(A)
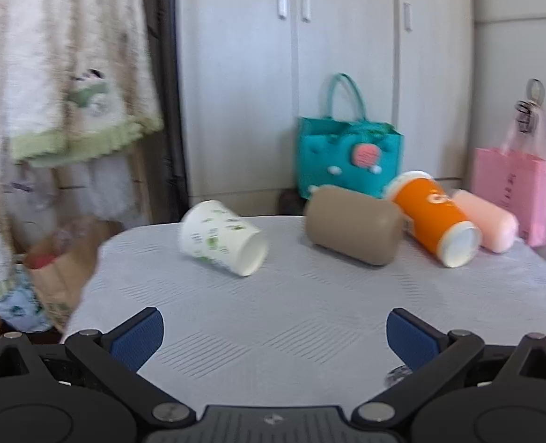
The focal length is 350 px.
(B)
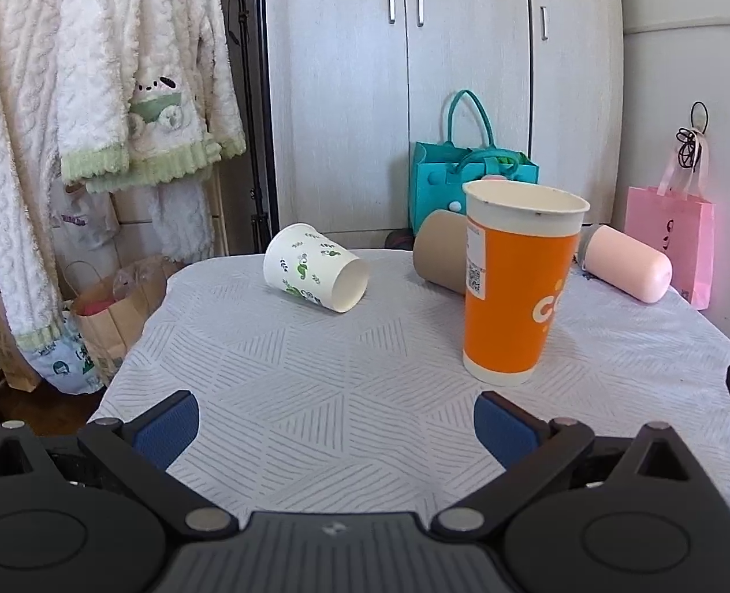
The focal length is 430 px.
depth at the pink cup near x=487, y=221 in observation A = 0.411 meters.
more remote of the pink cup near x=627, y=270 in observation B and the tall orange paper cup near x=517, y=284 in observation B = The pink cup.
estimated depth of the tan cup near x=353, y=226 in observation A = 0.381 meters.
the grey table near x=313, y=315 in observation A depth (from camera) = 0.321 meters.
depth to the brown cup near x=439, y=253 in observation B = 0.407 meters.
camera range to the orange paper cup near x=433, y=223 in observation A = 0.395 meters.
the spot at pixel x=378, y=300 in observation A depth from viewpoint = 0.338 meters.
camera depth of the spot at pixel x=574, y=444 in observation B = 0.084 meters.
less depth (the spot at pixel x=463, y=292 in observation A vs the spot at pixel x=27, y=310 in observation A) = The spot at pixel x=463, y=292 in observation A.
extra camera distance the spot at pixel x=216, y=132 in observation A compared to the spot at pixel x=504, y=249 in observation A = 0.615 meters.
